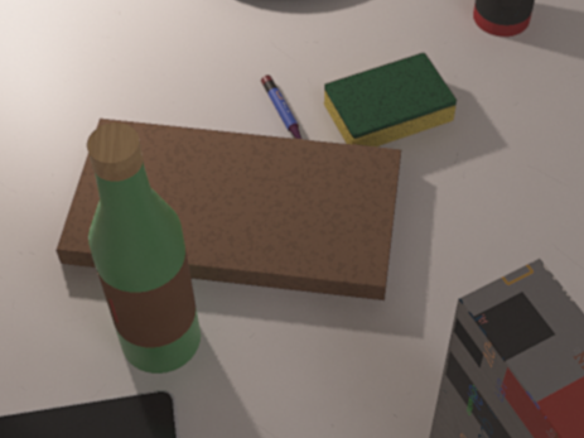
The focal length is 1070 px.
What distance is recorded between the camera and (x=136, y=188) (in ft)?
2.082

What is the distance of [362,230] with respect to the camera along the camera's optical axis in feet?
2.730

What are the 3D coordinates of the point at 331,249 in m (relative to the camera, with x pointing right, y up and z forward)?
(0.030, -0.023, 0.823)

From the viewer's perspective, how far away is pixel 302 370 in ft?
2.580

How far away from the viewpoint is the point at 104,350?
80.0 centimetres

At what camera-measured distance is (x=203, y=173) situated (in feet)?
2.846

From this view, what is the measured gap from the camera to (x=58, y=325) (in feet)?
2.668

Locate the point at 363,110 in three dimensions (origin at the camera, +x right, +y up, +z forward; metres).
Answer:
(0.061, 0.091, 0.894)

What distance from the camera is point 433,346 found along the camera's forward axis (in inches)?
31.32

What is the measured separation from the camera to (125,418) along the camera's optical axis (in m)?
0.759

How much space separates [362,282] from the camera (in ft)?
2.641
